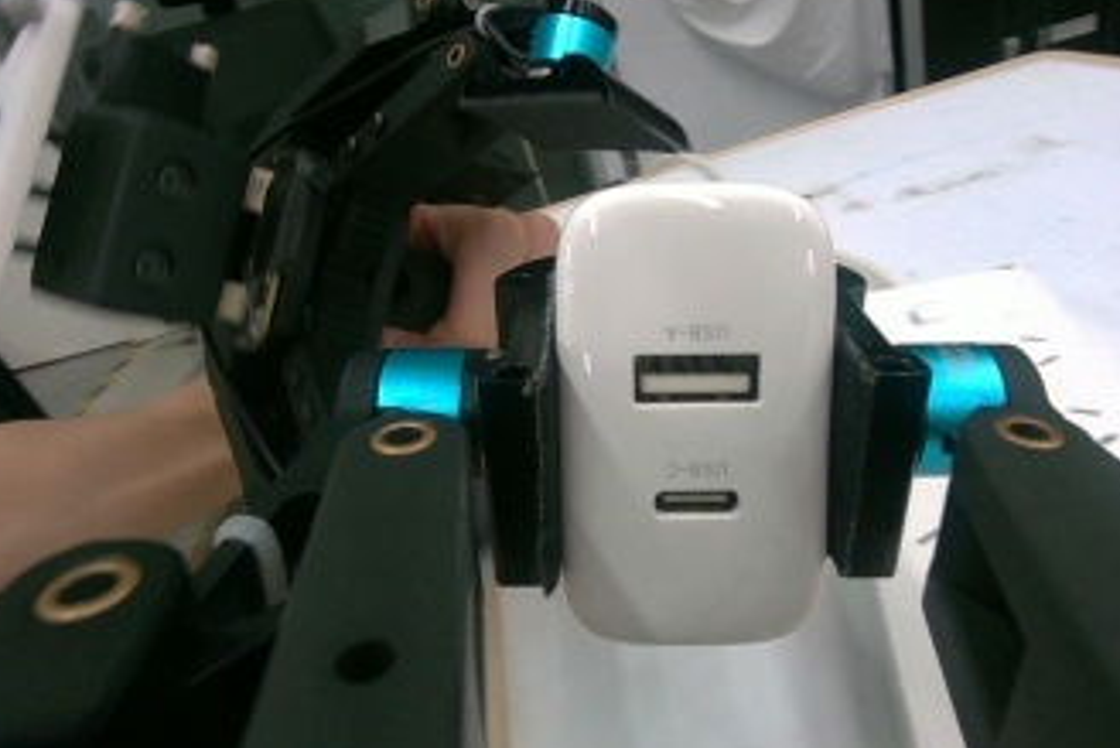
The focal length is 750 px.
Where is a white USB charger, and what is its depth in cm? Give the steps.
Position in the image: (694, 411)
Opposite edges: (700, 186), (700, 643)
Size in pixels = 643 - 186 = 457 px
Actual size ≈ 5.9 cm
Distance from the camera = focal length · actual size / size in pixels = 750 · 5.9 / 457 = 9.7 cm
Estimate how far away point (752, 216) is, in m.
0.09
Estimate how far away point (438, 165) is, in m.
0.17
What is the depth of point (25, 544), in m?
0.28
